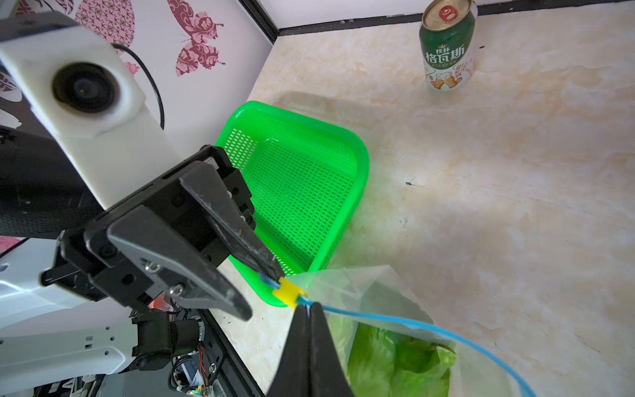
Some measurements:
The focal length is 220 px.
Depth-wise, of the point at 491,358 and the point at 327,86, the nearer is the point at 491,358.
The distance between the camera and the point at 494,52 comes out to 339 mm.
The image puts the point at 487,367 at a depth of 247 mm.
